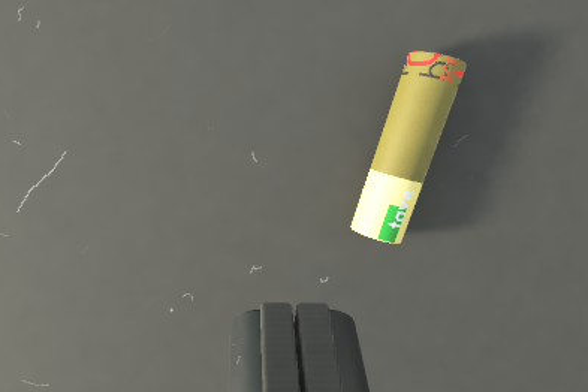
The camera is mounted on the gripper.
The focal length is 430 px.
Measured along the approach axis, the fingertips are short of the battery by 0.081 meters.
The fingertips would come level with the point at 424,86 after a forward move of 0.091 meters.
The approach depth from the fingertips to the point at 65,45 is about 0.148 meters.
To be level with the point at 558,178, the gripper must still advance 0.081 meters.
Measured left/right from the fingertips, the point at 65,45 sits 0.095 meters left.
In this image, the battery sits on the gripper's right.
